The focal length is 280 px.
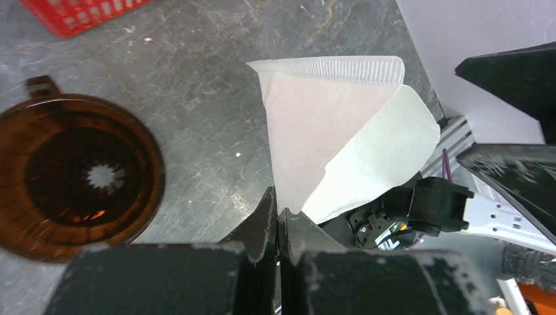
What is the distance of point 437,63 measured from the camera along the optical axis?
62.5 cm

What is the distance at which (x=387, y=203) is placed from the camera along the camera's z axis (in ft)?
1.685

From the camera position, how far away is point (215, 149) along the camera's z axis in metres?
0.421

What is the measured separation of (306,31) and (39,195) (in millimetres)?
447

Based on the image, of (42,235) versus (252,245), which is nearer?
(252,245)

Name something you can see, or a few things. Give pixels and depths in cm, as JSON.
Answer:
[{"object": "filter", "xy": [341, 141], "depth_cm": 13.8}, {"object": "amber dripper", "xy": [75, 184], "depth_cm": 22.6}]

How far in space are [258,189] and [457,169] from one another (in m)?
0.481

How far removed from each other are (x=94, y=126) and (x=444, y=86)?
689 millimetres

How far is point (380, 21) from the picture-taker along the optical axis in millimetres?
575

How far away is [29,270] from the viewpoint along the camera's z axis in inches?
12.74

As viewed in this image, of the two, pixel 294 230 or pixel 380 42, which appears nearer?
pixel 294 230

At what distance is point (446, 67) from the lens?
62.4 cm

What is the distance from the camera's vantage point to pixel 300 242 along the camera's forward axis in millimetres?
78

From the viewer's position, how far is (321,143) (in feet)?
0.457

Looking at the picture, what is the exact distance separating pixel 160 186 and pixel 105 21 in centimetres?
30.2

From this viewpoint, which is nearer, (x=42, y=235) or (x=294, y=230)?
(x=294, y=230)

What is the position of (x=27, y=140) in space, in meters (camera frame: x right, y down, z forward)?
(-0.165, -0.012, 0.182)

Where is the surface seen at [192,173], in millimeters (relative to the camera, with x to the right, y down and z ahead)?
(-129, 22, 405)
